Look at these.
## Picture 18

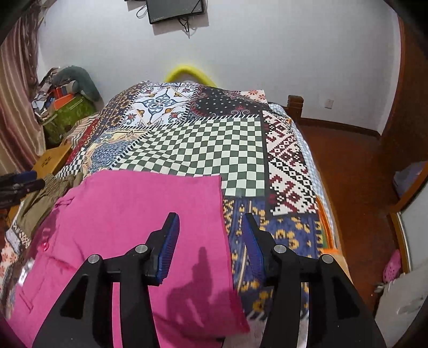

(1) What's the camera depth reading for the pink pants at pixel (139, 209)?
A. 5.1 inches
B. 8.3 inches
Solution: B
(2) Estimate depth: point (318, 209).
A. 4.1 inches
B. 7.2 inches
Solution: B
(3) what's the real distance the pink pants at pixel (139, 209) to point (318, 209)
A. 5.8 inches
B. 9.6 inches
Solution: B
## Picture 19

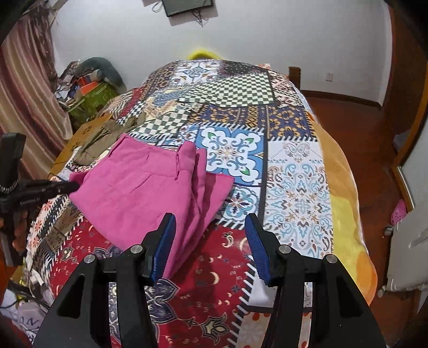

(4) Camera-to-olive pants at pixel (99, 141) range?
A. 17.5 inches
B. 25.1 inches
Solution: A
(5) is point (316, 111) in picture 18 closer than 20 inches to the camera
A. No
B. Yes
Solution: A
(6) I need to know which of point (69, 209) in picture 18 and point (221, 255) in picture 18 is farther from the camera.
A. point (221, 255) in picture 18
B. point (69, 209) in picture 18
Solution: B
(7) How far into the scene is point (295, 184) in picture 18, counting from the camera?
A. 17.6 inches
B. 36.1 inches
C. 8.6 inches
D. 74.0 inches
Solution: C
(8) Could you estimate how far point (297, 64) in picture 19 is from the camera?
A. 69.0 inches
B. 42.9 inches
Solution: B
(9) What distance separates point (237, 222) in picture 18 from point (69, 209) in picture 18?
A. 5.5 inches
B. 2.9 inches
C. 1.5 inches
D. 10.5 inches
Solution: D
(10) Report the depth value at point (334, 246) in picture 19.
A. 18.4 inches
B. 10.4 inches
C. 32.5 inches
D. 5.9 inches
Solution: D
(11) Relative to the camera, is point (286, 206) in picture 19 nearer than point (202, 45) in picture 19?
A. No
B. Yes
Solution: B
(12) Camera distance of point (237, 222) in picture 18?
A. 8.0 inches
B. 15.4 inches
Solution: A
